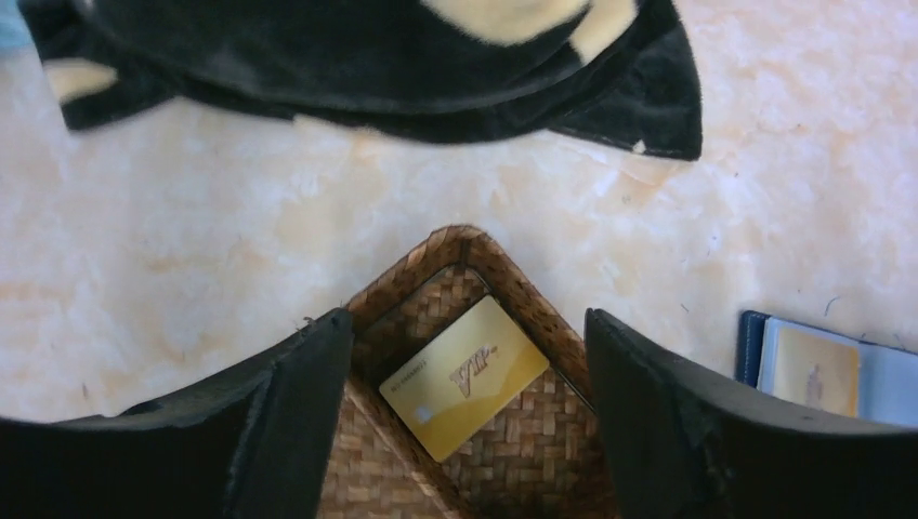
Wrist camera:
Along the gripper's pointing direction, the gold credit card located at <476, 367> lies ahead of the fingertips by 4.6 cm.
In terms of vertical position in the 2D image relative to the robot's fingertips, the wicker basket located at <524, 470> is further down.
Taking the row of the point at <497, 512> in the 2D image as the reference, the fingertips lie above it.
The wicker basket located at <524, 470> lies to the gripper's right.
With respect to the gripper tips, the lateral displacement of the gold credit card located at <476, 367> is 0.6 cm to the right.
